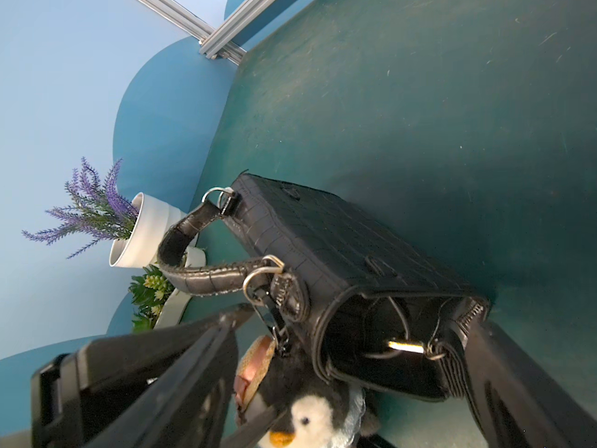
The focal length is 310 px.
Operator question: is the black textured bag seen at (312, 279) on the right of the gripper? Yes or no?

No

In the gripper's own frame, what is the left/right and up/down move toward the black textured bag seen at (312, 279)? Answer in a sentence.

It's 0.017 metres to the left and 0.031 metres down in the gripper's frame.

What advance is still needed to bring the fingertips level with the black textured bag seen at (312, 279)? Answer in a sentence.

The forward distance from the fingertips along the tool axis to the black textured bag seen at (312, 279) is 0.064 metres.

